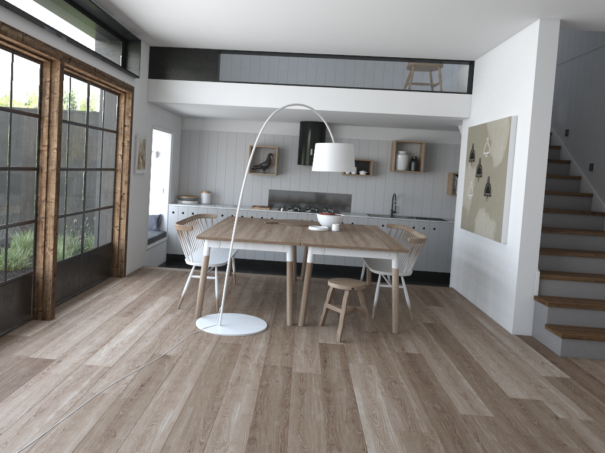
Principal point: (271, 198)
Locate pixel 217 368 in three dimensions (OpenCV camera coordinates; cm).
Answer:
(-37, 116, 357)

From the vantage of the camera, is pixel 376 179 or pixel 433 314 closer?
pixel 433 314

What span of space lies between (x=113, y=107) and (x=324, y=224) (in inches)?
107

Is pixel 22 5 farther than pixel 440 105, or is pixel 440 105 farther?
pixel 440 105

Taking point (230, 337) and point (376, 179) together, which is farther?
point (376, 179)

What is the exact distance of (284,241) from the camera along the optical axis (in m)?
4.60

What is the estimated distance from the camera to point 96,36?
5277mm

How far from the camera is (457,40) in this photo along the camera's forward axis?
5.51 metres

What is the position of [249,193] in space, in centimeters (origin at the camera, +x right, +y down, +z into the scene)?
(-37, -8, 854)

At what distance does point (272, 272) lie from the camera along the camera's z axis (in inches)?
302

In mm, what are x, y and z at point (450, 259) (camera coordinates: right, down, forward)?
(2675, 921, 7833)

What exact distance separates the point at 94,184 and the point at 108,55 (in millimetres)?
1395

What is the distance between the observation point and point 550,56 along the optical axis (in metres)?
4.62

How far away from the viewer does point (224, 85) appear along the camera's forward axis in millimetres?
6579

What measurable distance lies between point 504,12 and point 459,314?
2937 mm

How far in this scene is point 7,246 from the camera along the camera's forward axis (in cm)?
395

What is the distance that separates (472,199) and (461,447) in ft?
12.3

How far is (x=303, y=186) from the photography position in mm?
8482

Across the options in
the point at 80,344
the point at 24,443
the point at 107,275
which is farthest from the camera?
the point at 107,275

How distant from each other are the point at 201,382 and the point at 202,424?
54 centimetres

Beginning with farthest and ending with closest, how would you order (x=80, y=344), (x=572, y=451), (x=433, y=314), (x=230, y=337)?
(x=433, y=314)
(x=230, y=337)
(x=80, y=344)
(x=572, y=451)

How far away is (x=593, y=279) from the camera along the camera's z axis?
471cm

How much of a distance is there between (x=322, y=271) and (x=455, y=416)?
4.93 meters
